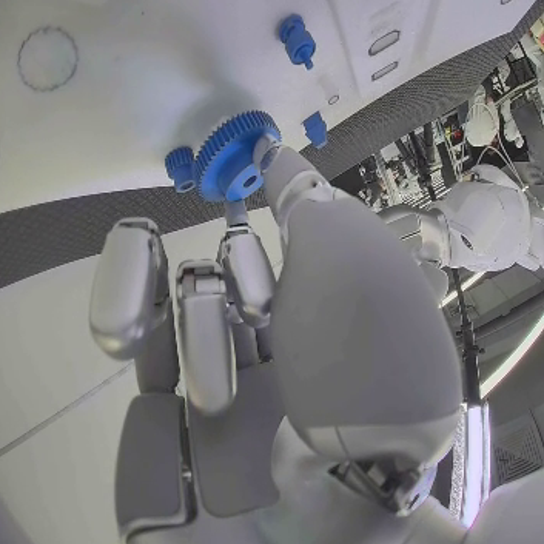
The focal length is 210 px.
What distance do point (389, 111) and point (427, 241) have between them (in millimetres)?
167

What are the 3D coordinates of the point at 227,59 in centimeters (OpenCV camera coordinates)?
(-2.4, -8.1, 7.8)

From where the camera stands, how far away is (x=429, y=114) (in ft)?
1.015

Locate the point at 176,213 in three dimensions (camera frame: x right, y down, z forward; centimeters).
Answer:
(-11.2, -5.1, 22.5)

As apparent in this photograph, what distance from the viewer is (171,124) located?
101 mm

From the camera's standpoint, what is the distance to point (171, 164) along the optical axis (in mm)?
127

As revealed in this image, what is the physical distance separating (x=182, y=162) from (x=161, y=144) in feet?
0.062

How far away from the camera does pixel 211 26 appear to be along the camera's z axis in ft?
0.191

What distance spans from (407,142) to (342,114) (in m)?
0.601

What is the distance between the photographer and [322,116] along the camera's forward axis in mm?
177

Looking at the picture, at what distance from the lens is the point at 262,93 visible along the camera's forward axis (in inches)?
4.49

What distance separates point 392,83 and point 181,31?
0.204 m

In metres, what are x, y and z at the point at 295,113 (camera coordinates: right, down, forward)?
(0.018, -0.107, 0.153)

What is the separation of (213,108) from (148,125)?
0.130 ft

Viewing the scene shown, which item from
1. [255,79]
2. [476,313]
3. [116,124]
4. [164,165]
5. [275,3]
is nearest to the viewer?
[275,3]

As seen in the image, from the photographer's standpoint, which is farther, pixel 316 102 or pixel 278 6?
pixel 316 102

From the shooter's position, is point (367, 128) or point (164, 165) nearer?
point (164, 165)

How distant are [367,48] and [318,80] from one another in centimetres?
4.1

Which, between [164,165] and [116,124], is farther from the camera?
[164,165]

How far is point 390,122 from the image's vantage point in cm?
28.3

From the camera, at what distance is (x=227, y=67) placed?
0.082 m

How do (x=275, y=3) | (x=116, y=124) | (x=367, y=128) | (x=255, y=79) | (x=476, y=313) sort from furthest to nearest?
(x=476, y=313) → (x=367, y=128) → (x=255, y=79) → (x=116, y=124) → (x=275, y=3)

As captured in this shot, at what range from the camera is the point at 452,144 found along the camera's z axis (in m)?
2.540
